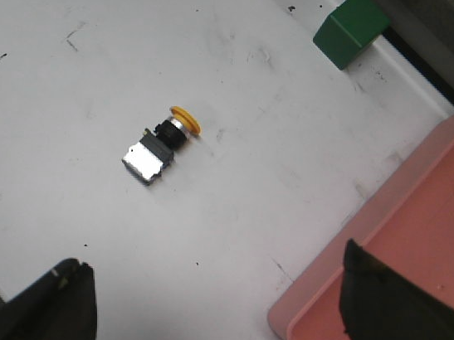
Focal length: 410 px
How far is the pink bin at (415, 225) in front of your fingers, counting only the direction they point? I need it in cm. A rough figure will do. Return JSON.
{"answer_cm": 28}
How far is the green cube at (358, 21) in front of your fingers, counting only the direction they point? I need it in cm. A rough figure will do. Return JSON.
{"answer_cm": 34}
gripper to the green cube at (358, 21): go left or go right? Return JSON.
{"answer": "right"}
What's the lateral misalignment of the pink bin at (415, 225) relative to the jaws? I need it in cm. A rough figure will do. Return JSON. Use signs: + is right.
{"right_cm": 21}
